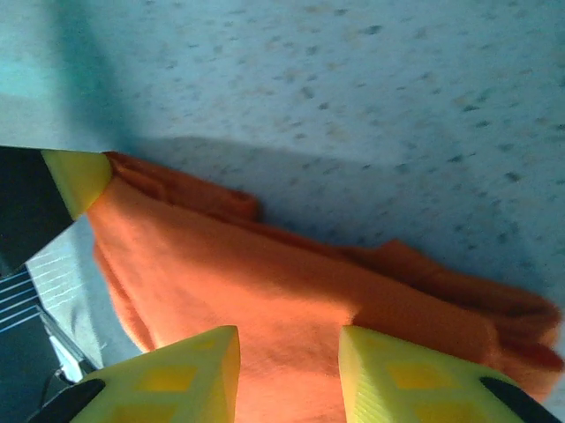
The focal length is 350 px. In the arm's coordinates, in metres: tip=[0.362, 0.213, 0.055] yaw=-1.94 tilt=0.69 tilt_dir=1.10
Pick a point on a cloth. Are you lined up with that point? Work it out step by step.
Cloth: pixel (265, 282)
Where the gripper would land if lowered vertically: (324, 311)
Gap right in the picture ≈ -0.023 m
Gap up in the picture ≈ 0.001 m
Picture right, in the arm's axes = (cos(yaw), sin(yaw)) = (cos(-1.94), sin(-1.94)) = (-0.361, -0.933)
Picture up, in the arm's axes = (-sin(yaw), cos(yaw)) = (0.933, -0.361)
Move = gap right × picture right + gap up × picture up = -0.023 × (-0.361, -0.933) + 0.001 × (0.933, -0.361) = (0.009, 0.021) m
New position = tip + move = (0.362, 0.213) + (0.009, 0.021) = (0.371, 0.234) m
Length of the move = √(0.009² + 0.021²) = 0.023 m
Lined up (within 0.02 m)? 0.023 ≥ 0.02, so no
